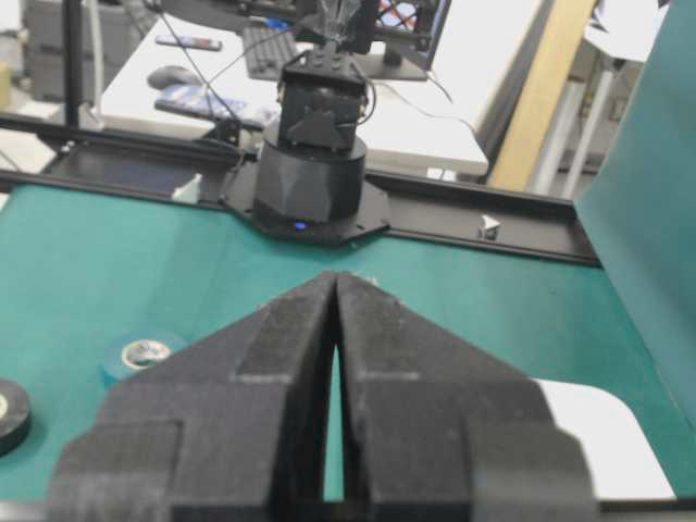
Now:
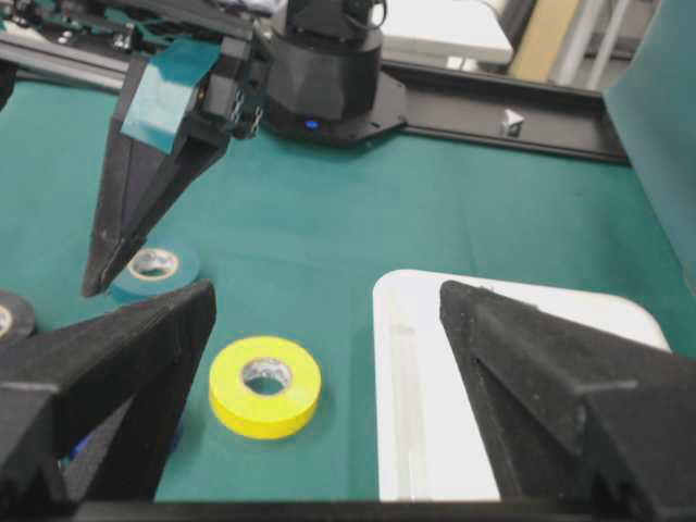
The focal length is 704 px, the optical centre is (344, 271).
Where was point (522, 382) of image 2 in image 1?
on the gripper
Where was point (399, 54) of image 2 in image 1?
[382, 165]
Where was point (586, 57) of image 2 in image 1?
[560, 171]
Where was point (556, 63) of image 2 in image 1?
[531, 176]
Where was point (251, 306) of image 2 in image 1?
hidden
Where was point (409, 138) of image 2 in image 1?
[392, 240]
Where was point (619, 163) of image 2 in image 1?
[591, 265]
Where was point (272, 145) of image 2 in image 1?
[262, 245]
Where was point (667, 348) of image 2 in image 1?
[642, 435]
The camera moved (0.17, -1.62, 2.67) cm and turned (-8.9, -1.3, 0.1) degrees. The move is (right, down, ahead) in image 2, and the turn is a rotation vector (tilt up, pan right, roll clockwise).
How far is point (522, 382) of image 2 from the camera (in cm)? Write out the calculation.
Same point in image 1: it moves with the camera, so can't triangulate
Depth by eye ≈ 10.6 cm
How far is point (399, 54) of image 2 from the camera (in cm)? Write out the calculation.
Same point in image 1: (382, 165)
Lens distortion: small
Corrected for the turn = (382, 165) rotated by (8.9, 1.3, -0.1) degrees = (399, 49)
Disparity in y = 49 − 54 = -5 px, too small to triangulate
Depth by eye ≈ 123.0 cm
